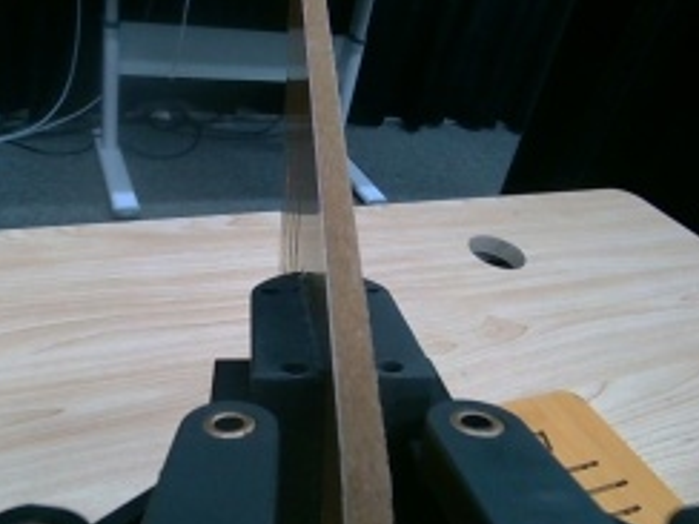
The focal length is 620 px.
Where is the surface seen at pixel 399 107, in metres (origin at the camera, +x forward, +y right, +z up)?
(2.357, 0.172, 0.563)

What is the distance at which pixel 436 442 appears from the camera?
0.233ft

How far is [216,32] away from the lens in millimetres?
1703

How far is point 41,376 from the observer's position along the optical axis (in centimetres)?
32.2

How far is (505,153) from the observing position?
241.1 cm

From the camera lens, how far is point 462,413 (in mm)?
76

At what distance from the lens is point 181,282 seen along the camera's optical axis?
0.420m

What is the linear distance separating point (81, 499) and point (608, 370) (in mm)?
358

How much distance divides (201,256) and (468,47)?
2.067 metres

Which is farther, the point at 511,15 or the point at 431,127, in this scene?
the point at 431,127

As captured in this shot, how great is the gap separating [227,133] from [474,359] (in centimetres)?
170.9

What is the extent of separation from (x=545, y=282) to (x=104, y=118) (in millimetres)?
1428

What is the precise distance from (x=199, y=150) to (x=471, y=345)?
1569mm

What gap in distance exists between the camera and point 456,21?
222.1 centimetres

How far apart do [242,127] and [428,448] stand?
207.8 centimetres

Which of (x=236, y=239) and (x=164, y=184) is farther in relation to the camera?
(x=164, y=184)

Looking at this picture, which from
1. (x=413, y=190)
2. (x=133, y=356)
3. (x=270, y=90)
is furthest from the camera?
(x=270, y=90)

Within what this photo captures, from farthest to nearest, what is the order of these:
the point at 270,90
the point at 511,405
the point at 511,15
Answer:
the point at 511,15 > the point at 270,90 > the point at 511,405

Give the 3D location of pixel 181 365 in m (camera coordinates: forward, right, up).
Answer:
(0.359, -0.100, -0.061)

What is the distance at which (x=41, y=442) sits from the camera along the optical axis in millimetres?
291

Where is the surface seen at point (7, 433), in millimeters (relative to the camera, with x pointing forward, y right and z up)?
(289, -173, -87)

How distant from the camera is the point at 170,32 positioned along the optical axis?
5.379ft

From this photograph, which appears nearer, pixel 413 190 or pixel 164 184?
pixel 164 184
